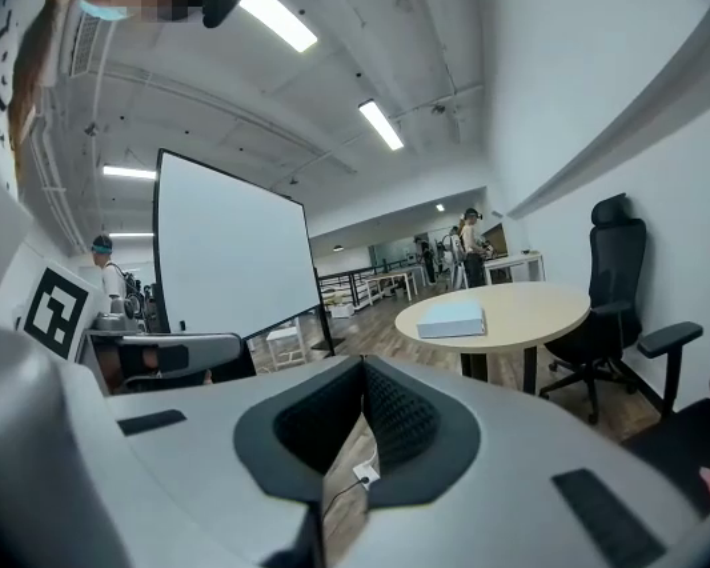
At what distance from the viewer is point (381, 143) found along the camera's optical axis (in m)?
3.334

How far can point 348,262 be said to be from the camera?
5.853 meters

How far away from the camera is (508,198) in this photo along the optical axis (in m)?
2.502

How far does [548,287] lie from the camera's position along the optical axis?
871 millimetres

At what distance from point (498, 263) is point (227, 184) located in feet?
10.085

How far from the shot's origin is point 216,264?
0.844 metres

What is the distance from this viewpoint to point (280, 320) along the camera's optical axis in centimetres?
121.0

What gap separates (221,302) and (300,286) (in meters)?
0.664

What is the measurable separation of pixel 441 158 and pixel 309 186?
3.420 meters

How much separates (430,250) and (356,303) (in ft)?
8.679

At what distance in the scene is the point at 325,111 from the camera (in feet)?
7.614

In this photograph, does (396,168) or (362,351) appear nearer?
(362,351)

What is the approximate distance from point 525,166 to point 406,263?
4.466 m

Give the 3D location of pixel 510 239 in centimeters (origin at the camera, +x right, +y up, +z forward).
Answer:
(286.3, 74.9, 303.7)

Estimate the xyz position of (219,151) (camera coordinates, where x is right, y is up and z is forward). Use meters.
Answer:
(-2.531, 2.338, 2.785)

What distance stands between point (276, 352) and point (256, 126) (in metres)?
3.472

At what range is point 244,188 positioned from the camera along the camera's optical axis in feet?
3.406

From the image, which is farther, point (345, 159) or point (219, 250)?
point (345, 159)

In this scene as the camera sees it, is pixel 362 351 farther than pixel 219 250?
Yes

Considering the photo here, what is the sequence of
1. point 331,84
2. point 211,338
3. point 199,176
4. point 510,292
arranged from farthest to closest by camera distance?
point 331,84 > point 510,292 > point 199,176 > point 211,338

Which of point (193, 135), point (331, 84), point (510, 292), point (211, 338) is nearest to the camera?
point (211, 338)

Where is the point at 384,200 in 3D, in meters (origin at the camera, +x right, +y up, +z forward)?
(0.651, 1.851, 4.179)

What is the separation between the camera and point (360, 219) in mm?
4532
